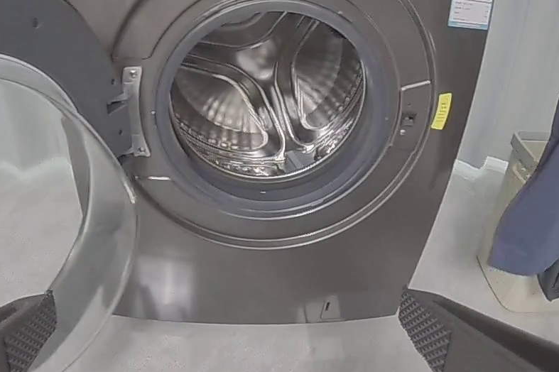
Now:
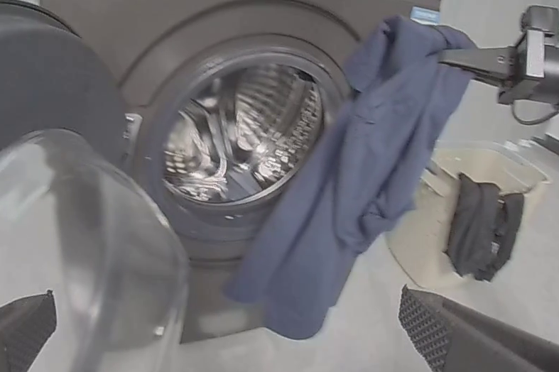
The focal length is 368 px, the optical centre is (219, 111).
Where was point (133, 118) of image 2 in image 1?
[135, 70]
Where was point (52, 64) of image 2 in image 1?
out of view
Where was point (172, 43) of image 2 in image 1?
out of view
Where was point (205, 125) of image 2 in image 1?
[260, 99]
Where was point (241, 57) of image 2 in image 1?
[241, 4]
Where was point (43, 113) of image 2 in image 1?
out of view
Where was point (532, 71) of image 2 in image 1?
moved
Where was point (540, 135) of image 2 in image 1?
out of view
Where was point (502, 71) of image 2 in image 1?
moved
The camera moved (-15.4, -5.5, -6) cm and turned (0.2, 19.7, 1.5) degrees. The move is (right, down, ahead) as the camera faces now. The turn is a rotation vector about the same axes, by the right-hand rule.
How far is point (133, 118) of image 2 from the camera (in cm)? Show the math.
Match in image 1: (135, 70)
Lens distortion: small
Corrected for the turn = (135, 70) rotated by (-0.2, -19.7, -1.5) degrees = (-17, 69)
Parallax in x = -17 − 133 = -150 px
Pixels from centre = -17 − 219 = -236 px
Depth = (focal length × move right − pixels from centre × move ahead) / parallax = (368 × (-15.4) − (-236) × (-6)) / (-150) = (-5667.2 − 1416) / (-150) = -7083.2 / (-150) = 47.2 cm
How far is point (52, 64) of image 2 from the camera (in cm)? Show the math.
Match in image 1: out of view, so can't triangulate
Depth ≈ 23.3 cm
